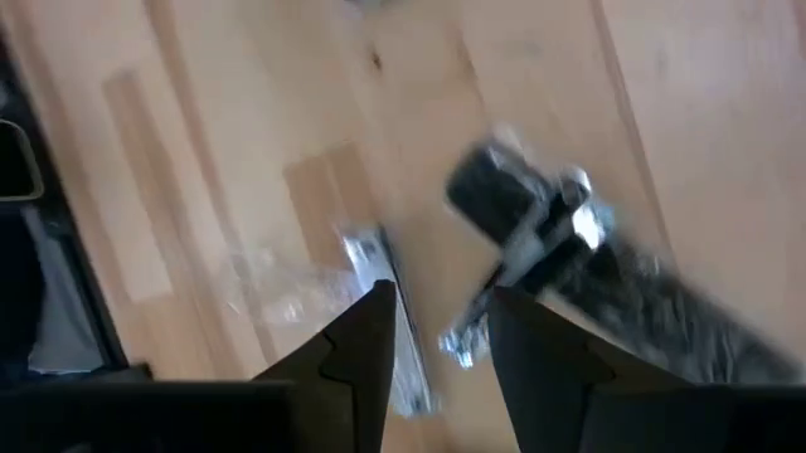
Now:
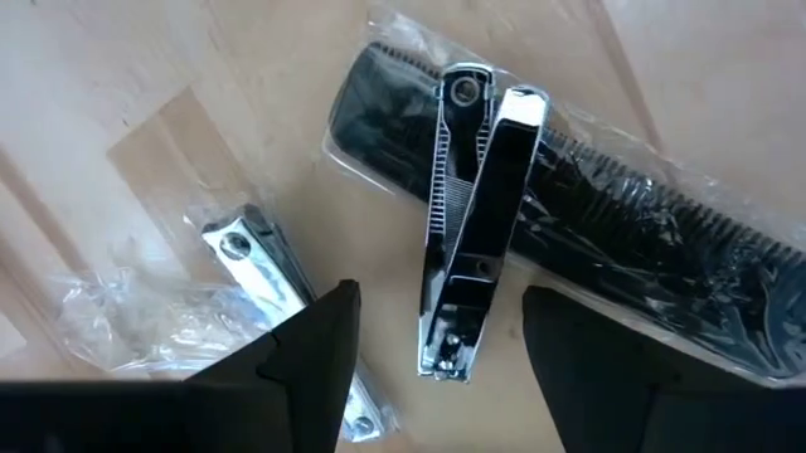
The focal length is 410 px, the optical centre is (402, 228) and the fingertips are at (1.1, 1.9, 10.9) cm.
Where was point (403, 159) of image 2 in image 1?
[493, 217]
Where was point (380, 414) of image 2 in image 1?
[430, 397]
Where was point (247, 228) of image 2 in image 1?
[377, 239]
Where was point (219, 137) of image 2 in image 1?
[366, 177]
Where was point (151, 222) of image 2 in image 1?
[298, 221]
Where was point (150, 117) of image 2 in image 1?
[319, 155]
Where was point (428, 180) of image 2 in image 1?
[506, 232]
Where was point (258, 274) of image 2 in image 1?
[374, 268]
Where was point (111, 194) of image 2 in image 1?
[275, 198]
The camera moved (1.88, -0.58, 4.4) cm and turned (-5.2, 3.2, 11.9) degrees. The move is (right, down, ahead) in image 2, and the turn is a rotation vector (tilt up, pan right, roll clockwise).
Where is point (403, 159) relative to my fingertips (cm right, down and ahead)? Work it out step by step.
Match in image 1: (493, 217)
Lens distortion: small
With the camera's turn undone = (493, 217) rotated by (5.2, -3.2, -11.9) degrees = (462, 164)
Parallax in x = 462 - 403 = 59 px
Pixels from centre = 462 - 402 = 60 px
Depth = (focal length * move right - pixels from centre * move ahead) / parallax = (410 * 1.88 - 60 * 4.4) / 59 = (770.8 - 264) / 59 = 506.8 / 59 = 8.6 cm
Right of the camera = (x - centre x) * depth / focal length = (403 - 402) * 8.6 / 410 = 0.0 cm
Down from the camera = (y - centre y) * depth / focal length = (159 - 228) * 8.6 / 410 = -1.4 cm
From the fingertips = (right, down, depth) - fingertips = (0.0, -1.4, 8.6) - (1.1, 1.9, 10.9) = (-1.1, -3.3, -2.3) cm
If I closed now, would that point be between the fingertips? no
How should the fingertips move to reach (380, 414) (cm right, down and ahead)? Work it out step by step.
Match in image 1: (430, 397)
Lens distortion: small
With the camera's turn undone = (430, 397) rotated by (5.2, -3.2, -11.9) degrees = (436, 348)
Parallax in y = 348 - 414 = -66 px
Pixels from centre = 348 - 228 = 120 px
Depth = (focal length * move down - pixels from centre * move ahead) / parallax = (410 * (-0.58) - 120 * 4.4) / (-66) = (-237.8 - 528) / (-66) = -765.8 / (-66) = 11.6 cm
Right of the camera = (x - centre x) * depth / focal length = (380 - 402) * 11.6 / 410 = -0.6 cm
Down from the camera = (y - centre y) * depth / focal length = (414 - 228) * 11.6 / 410 = 5.3 cm
From the fingertips = (right, down, depth) - fingertips = (-0.6, 5.3, 11.6) - (1.1, 1.9, 10.9) = (-1.7, 3.4, 0.7) cm
If I closed now, would that point be between the fingertips? no
